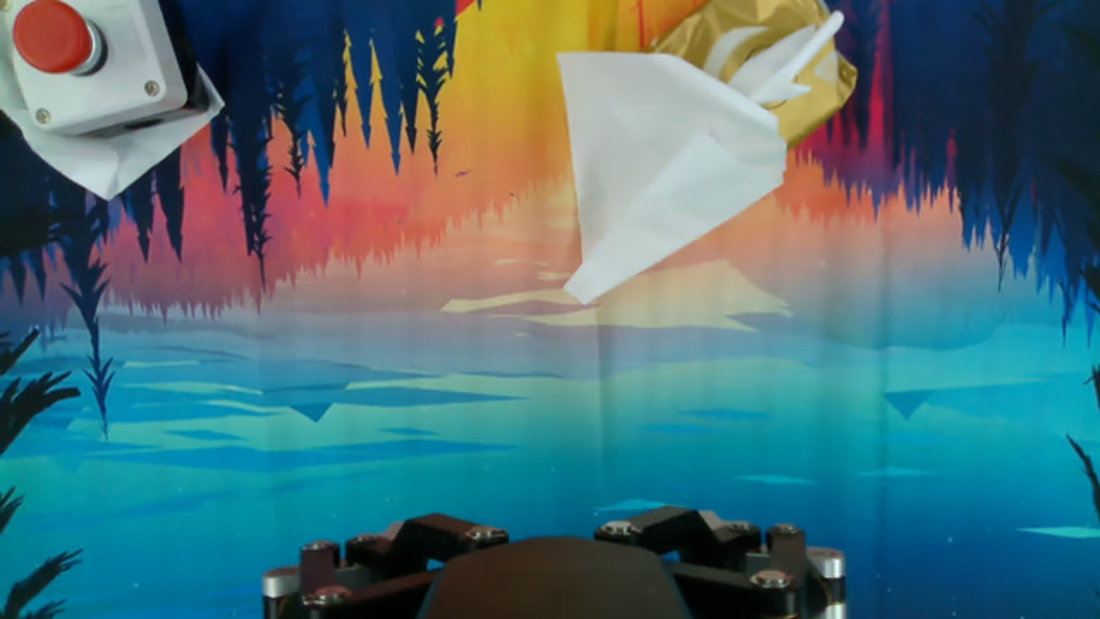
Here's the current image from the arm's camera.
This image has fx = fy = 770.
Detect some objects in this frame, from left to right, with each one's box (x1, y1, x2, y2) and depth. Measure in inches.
white tissue: [0, 28, 223, 199], 18.4 in
red emergency stop button: [14, 0, 96, 74], 14.5 in
white tissue: [559, 12, 842, 303], 17.5 in

